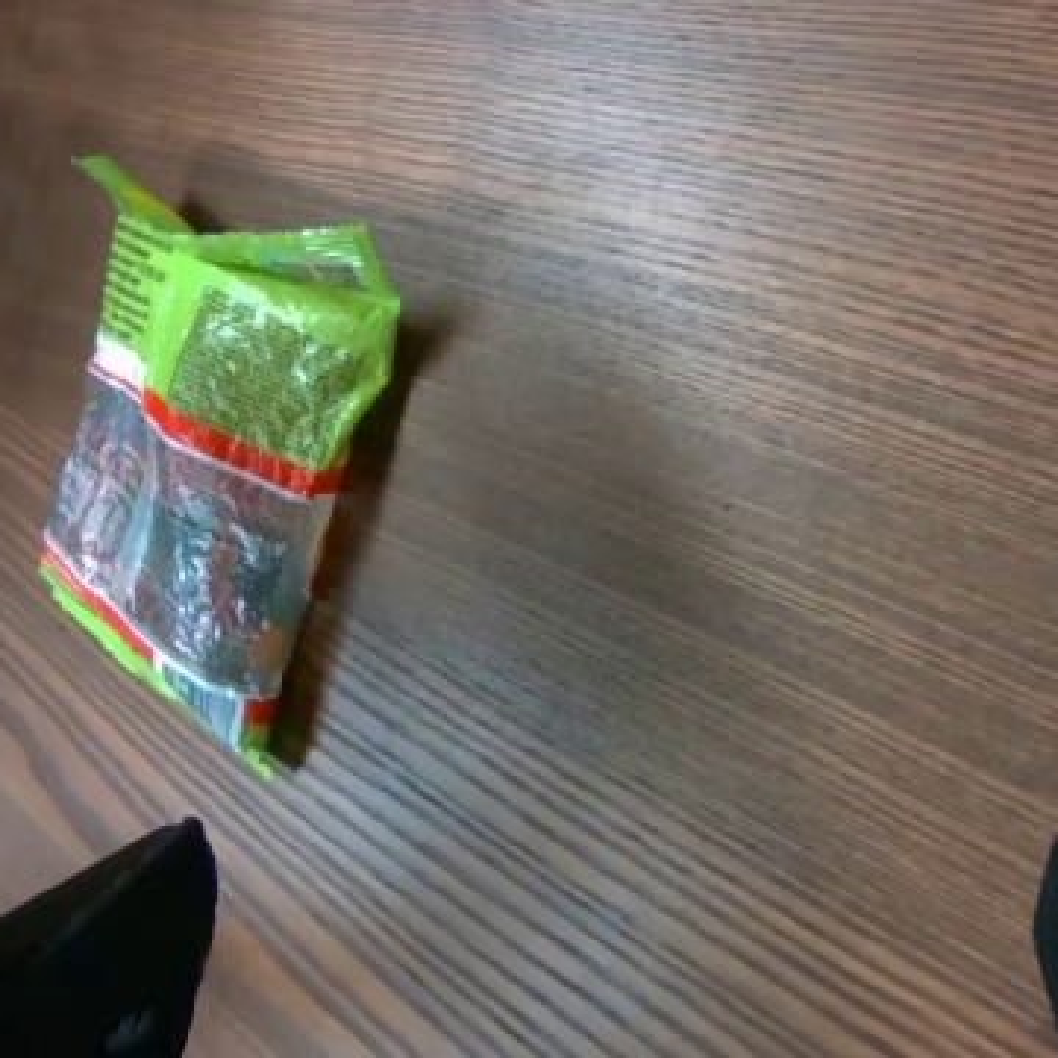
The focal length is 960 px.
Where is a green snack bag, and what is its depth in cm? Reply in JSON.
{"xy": [239, 368], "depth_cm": 28.2}
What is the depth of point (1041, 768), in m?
0.196
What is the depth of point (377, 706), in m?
0.287
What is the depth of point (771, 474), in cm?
22.6
